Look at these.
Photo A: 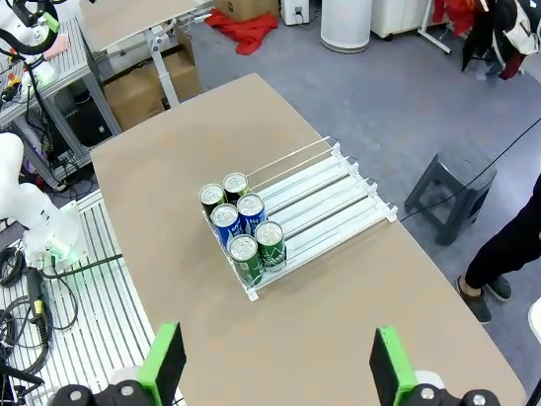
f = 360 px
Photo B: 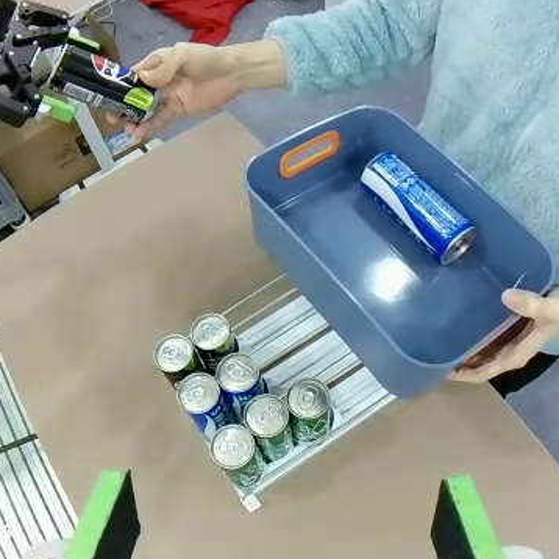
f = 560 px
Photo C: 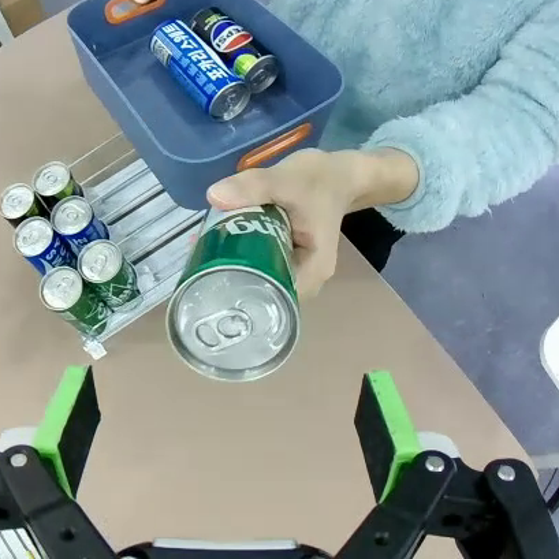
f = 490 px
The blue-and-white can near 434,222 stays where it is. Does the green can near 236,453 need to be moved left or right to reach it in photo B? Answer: right
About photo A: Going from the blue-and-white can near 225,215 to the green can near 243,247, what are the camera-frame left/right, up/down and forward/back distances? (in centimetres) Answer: right by 3.6 cm, down by 5.8 cm, back by 3.2 cm
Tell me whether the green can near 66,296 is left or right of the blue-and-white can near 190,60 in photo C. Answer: left
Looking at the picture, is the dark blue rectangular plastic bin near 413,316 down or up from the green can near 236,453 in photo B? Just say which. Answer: up
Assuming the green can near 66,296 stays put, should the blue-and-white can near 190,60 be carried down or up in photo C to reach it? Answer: down
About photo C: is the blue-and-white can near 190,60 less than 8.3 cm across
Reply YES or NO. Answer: YES
